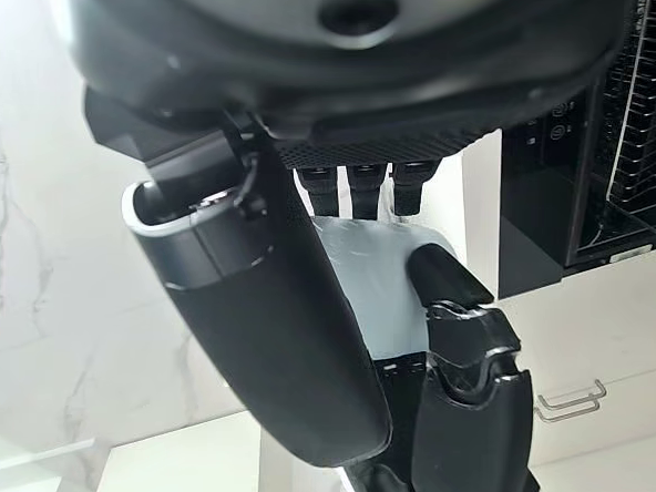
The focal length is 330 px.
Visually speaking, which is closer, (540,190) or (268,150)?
(268,150)

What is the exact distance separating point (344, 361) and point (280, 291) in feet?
0.079

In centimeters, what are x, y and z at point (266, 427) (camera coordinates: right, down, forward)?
(-1.5, 4.5, 8.1)

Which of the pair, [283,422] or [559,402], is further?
[559,402]

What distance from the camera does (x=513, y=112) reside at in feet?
0.171

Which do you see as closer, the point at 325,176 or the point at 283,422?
the point at 283,422

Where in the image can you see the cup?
(380, 279)

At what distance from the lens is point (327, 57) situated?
45 mm

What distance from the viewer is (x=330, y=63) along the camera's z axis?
0.149 feet

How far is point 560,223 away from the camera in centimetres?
41.2

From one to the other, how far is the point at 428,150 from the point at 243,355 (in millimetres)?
63

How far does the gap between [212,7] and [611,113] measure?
440 millimetres

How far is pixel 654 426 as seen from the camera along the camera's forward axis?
0.834 metres

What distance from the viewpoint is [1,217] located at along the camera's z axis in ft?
2.583

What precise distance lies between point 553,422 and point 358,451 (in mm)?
853

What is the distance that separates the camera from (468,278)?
0.152m

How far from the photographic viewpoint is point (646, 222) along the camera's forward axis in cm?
43.1

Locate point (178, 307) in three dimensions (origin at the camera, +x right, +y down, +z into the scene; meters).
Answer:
(-0.031, 0.013, 0.068)
